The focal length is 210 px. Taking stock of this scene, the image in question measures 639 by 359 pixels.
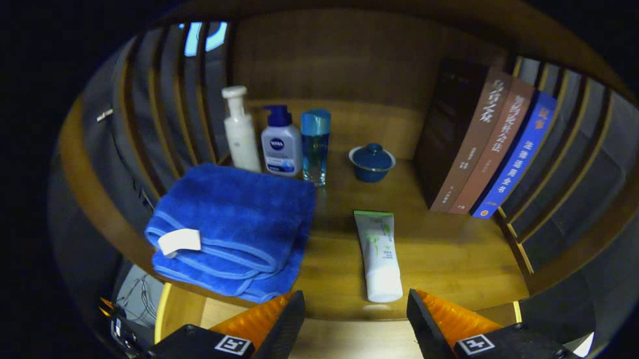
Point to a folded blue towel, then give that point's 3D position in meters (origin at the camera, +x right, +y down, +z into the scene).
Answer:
(233, 231), at (-0.086, 0.054, 0.192)

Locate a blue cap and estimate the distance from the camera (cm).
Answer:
(280,117), 29.8 cm

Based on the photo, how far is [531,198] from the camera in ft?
0.657

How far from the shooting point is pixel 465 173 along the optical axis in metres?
0.245

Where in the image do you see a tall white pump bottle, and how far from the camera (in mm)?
(241, 130), 289 mm

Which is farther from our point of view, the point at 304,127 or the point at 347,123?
the point at 347,123

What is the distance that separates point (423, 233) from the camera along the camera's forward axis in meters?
0.263

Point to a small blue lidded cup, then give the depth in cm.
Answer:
[371, 162], 31.9 cm

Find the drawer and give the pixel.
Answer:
(354, 357)

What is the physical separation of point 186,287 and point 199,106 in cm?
29.5

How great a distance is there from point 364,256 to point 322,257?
51mm

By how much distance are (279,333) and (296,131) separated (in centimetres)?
29.5

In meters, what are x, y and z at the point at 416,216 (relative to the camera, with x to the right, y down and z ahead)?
(0.144, 0.062, 0.291)

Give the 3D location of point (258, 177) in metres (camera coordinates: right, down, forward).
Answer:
(-0.076, -0.004, 0.257)

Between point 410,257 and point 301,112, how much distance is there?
341 mm

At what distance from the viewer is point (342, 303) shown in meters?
0.184

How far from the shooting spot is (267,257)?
6.66 inches

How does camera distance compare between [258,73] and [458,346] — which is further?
[258,73]

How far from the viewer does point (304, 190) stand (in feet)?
0.825

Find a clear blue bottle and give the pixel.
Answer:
(315,146)

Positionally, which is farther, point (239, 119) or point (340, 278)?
point (239, 119)

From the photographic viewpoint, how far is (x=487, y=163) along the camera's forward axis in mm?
225

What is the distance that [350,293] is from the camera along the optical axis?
0.637ft
